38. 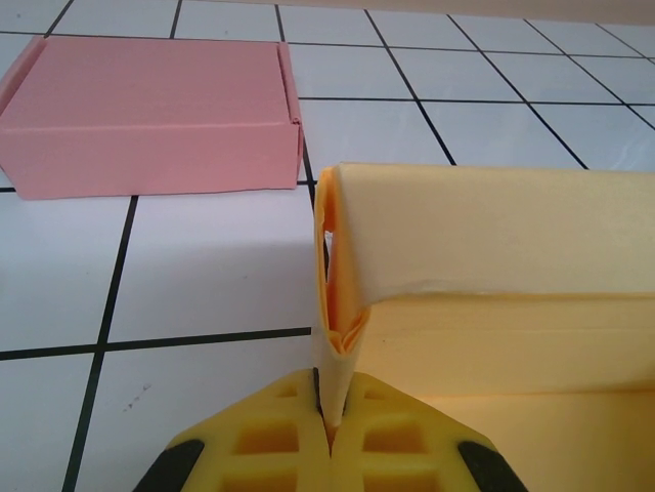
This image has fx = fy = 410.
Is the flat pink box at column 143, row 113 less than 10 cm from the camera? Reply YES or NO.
NO
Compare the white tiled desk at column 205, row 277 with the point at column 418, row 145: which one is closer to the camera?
white tiled desk at column 205, row 277
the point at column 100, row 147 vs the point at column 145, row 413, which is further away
point at column 100, row 147
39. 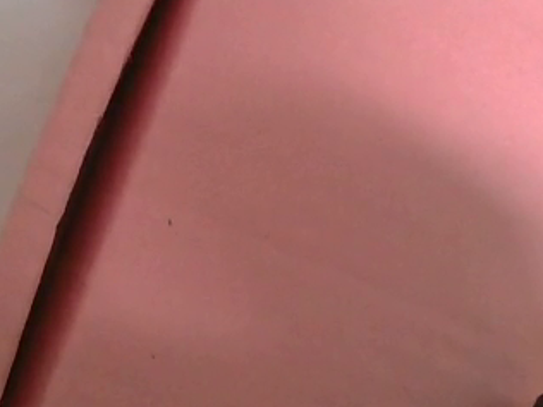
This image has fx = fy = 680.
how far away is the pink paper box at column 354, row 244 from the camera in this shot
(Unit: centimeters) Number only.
9.0
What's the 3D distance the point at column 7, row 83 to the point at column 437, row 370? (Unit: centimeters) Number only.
8.0
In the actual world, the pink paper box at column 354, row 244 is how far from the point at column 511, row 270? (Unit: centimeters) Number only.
2.5
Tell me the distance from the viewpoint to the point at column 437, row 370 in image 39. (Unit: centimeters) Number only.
9.4
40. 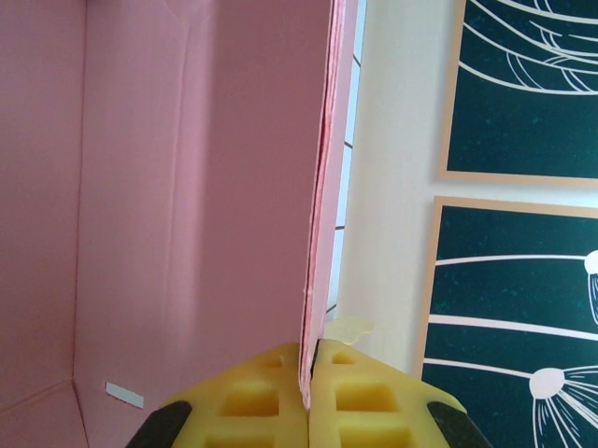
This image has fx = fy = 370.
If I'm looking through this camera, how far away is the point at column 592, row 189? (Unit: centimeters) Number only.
39.9
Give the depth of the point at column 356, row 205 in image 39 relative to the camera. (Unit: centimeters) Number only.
9.1
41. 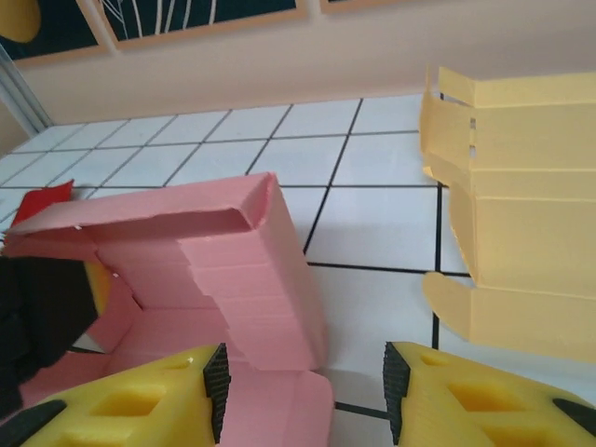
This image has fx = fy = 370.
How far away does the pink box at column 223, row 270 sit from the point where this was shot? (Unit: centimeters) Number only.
16.5
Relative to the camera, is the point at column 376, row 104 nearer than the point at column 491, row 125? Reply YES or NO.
NO
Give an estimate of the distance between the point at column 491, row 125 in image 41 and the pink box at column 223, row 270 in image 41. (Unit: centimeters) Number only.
31.9
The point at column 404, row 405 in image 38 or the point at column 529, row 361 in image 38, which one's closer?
point at column 404, row 405 in image 38
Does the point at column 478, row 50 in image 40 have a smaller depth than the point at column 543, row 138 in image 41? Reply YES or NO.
NO
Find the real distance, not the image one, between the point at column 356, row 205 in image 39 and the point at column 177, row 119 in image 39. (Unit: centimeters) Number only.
2.6
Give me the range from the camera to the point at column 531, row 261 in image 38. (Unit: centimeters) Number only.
7.4
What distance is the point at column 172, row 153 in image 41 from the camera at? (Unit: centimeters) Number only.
48.9
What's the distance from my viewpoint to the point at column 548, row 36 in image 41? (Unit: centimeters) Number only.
41.8
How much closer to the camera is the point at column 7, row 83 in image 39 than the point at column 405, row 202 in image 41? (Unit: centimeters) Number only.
20.3
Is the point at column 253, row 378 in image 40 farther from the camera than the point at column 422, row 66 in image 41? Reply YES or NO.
NO
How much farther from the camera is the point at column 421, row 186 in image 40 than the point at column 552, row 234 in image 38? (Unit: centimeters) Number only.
38.6
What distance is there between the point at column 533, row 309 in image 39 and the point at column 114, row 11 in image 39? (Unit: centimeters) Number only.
7.1
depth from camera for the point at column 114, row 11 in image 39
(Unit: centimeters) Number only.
7.9
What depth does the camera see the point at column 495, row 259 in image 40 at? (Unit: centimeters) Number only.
43.7
